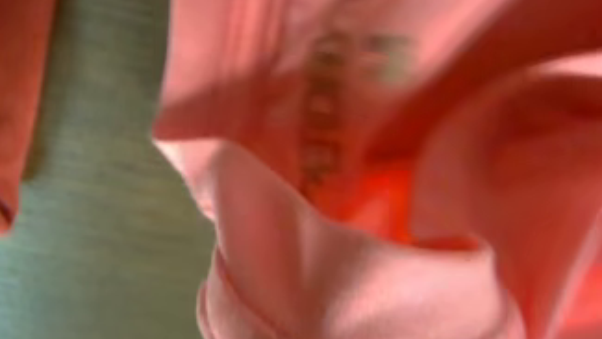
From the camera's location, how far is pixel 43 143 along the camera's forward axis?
14.6cm

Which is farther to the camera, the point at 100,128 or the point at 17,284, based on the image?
the point at 17,284

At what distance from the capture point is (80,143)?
14.6cm

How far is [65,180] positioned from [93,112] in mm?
26

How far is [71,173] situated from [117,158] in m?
0.014

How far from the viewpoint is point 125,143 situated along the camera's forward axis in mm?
146

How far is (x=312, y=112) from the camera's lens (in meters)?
0.126

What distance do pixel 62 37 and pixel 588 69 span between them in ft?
0.356

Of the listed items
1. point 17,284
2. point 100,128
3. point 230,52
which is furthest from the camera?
point 17,284

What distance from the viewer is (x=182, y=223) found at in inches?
6.52

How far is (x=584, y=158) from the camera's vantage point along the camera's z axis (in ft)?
0.429

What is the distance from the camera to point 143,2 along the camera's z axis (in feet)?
0.396

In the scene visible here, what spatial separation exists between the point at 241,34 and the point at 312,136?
27mm

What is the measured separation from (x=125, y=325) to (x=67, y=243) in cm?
4.2

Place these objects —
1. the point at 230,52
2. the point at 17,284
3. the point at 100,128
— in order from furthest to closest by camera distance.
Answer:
the point at 17,284 → the point at 100,128 → the point at 230,52

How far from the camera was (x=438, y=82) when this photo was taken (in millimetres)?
123

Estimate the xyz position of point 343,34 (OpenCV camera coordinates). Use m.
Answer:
(0.008, -0.026, 0.116)

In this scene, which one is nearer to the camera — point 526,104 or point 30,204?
point 526,104

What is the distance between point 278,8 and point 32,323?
0.147 m

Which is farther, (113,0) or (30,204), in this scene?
(30,204)

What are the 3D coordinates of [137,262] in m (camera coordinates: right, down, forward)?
(-0.048, 0.027, 0.177)

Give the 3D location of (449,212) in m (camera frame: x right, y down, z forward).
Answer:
(0.032, 0.009, 0.131)

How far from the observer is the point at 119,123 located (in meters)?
0.142
